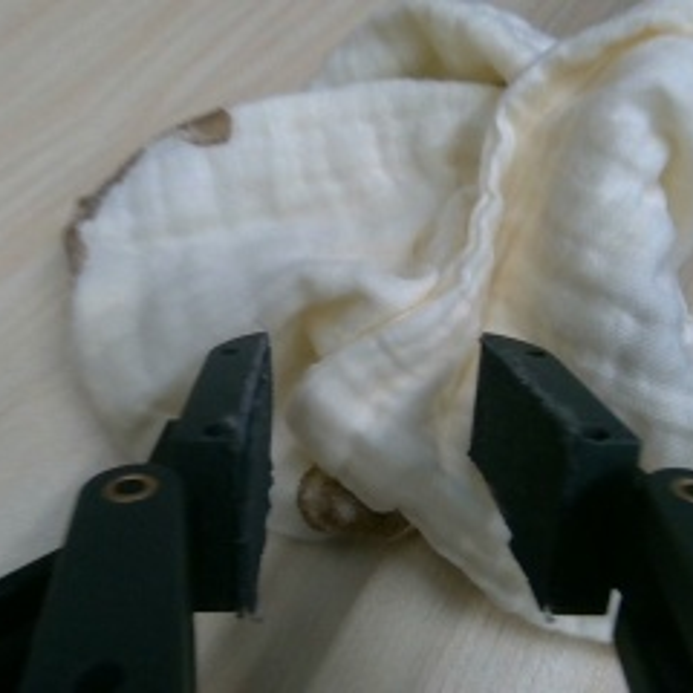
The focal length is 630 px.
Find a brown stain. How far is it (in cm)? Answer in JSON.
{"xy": [336, 512], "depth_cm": 12.1}
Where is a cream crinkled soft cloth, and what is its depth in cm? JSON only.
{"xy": [440, 200], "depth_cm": 12.3}
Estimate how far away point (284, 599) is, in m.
0.118
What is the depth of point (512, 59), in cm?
11.4
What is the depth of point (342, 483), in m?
0.112
